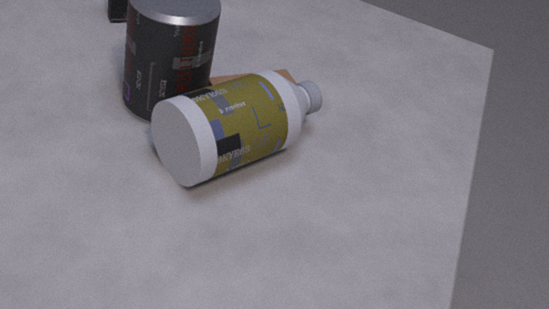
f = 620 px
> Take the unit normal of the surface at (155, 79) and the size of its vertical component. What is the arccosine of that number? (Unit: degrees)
90 deg.
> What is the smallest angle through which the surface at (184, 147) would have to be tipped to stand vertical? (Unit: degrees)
0 deg.
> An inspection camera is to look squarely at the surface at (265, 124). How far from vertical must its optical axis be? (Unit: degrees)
56 deg.
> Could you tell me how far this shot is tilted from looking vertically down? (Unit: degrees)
49 deg.
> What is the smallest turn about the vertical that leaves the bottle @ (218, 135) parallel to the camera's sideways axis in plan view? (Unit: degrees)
39 deg.
